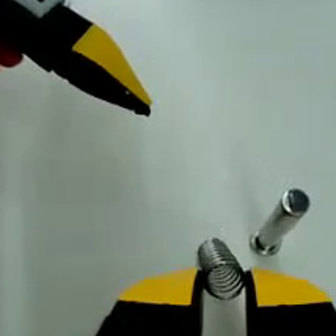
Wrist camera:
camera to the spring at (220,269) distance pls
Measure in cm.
It's roughly 12.5 cm from the lens.
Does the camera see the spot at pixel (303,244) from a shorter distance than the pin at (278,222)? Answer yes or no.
no
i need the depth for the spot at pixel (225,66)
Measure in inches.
Somewhere near 9.3 in.
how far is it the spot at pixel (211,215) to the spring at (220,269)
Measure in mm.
roughly 58 mm
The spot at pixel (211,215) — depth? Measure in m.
Depth: 0.182 m.
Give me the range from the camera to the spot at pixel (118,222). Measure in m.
I'd estimate 0.181 m.
